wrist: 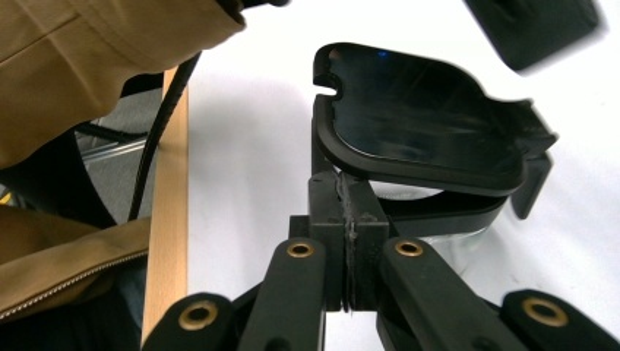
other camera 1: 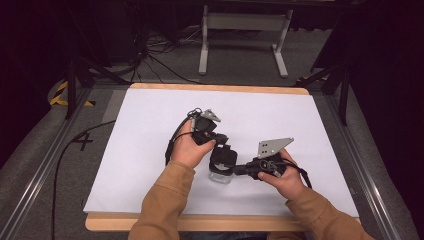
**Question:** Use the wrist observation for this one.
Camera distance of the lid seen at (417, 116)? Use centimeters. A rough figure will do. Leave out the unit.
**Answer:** 12

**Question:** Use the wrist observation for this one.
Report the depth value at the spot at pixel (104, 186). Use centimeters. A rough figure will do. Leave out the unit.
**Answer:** 113

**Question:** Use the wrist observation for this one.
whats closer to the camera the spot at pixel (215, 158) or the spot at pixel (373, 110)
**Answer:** spot at pixel (373, 110)

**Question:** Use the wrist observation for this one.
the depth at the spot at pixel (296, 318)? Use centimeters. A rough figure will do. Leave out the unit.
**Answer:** 5

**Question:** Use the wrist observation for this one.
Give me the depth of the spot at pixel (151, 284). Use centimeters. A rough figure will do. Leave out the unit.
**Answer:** 20

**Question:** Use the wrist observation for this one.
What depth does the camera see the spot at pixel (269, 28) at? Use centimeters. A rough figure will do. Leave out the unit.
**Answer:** 38

